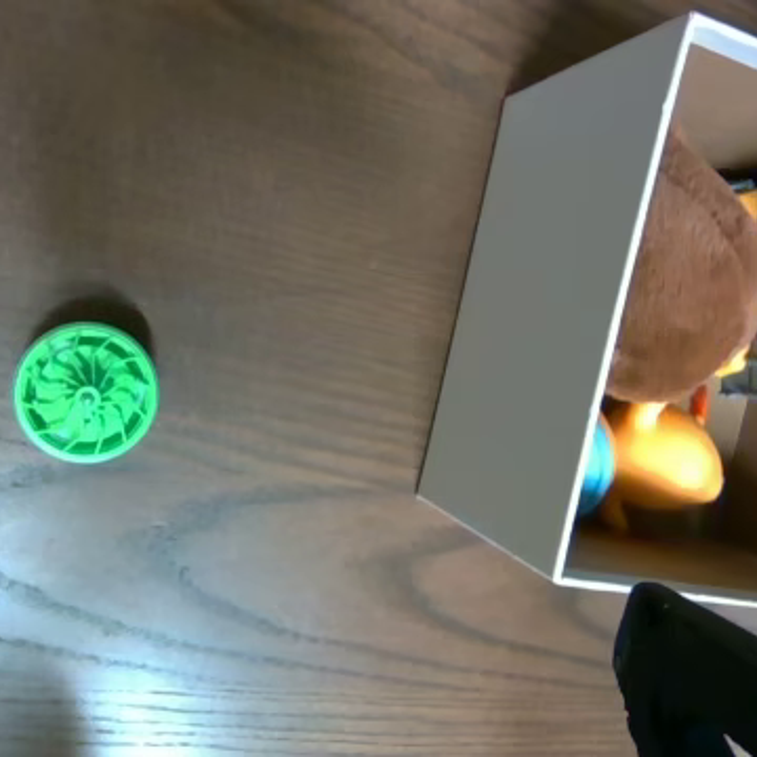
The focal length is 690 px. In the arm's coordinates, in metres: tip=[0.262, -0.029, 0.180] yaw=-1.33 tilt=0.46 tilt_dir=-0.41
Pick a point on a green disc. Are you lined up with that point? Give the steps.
Green disc: pixel (83, 392)
Going straight down, the gripper lands at: (149, 428)
Gap right in the picture ≈ -0.024 m
Gap up in the picture ≈ 0.015 m
Picture right, in the arm's axes = (cos(yaw), sin(yaw)) = (cos(-1.33), sin(-1.33)) = (0.238, -0.971)
Picture up, in the arm's axes = (-sin(yaw), cos(yaw)) = (0.971, 0.238)
Move = gap right · picture right + gap up · picture up = -0.024 · (0.238, -0.971) + 0.015 · (0.971, 0.238) = (0.009, 0.027) m
Target = tip + move = (0.262, -0.029) + (0.009, 0.027) = (0.271, -0.002) m
Length of the move = √(0.009² + 0.027²) = 0.028 m
Lined up (within 0.02 m)? 0.028 ≥ 0.02, so no
